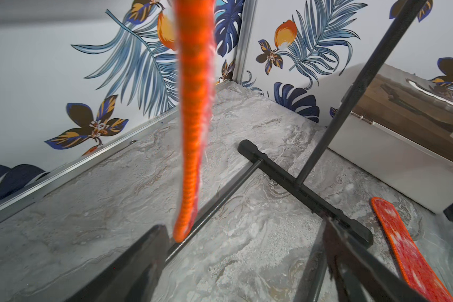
[INFO] finger-to-red-orange insole gap (inches): 17
